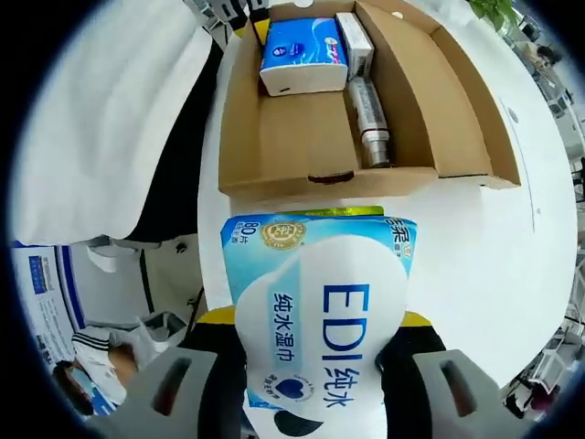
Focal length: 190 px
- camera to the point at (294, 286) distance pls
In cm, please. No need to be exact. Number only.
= 7
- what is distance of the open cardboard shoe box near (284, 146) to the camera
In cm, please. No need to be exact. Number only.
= 21
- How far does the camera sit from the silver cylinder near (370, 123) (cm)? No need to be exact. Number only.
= 17
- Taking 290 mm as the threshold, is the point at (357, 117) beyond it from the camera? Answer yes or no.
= no
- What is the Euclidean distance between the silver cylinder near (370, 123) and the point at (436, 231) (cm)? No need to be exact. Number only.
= 14
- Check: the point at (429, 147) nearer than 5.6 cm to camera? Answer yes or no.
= no
